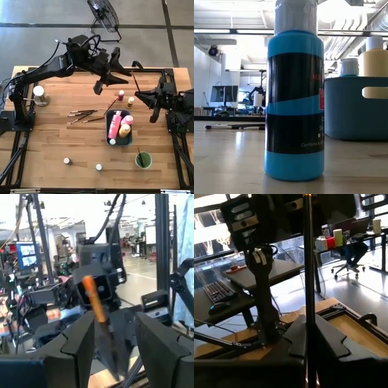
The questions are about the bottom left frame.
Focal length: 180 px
Query: I need the approach-axis distance from the fingertips to the brush @ x=95, y=304. Say it as you would aloud.
Result: Four inches
Query: Relative to my gripper, is the brush @ x=95, y=304 on the left or the right?
Result: Left
